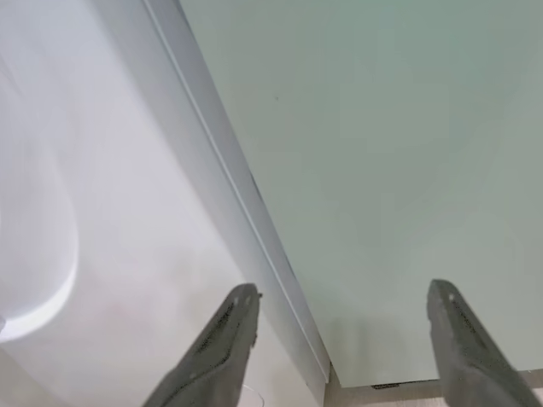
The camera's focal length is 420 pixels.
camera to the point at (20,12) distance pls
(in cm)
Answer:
About 22.6cm.
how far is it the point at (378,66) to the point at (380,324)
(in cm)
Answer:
Somewhere around 23.1cm.
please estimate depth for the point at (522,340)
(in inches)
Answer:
I'd say 13.8in.
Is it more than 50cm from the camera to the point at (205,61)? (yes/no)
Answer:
no
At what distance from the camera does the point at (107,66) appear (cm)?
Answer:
About 23.7cm.
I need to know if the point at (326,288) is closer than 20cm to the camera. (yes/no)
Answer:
no
